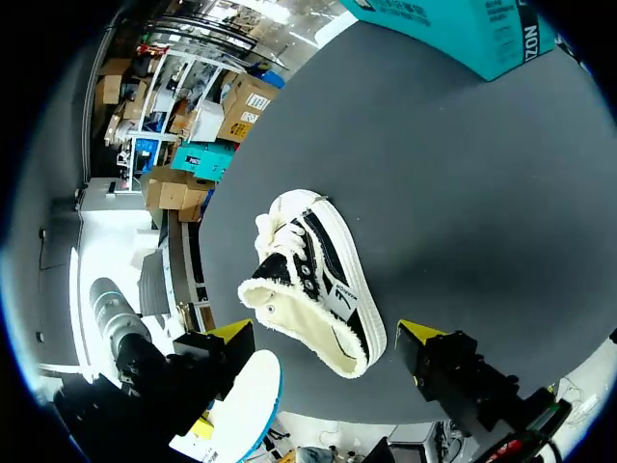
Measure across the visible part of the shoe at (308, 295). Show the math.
Physical size ≈ 13.6 cm
Edges: (272, 328), (356, 253)
Size in pixels = sqrt((356 - 272)^2 + (328 - 253)^2) = 113 px
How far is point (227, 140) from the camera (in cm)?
143.9
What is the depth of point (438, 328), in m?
0.181
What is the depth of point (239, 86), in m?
1.078
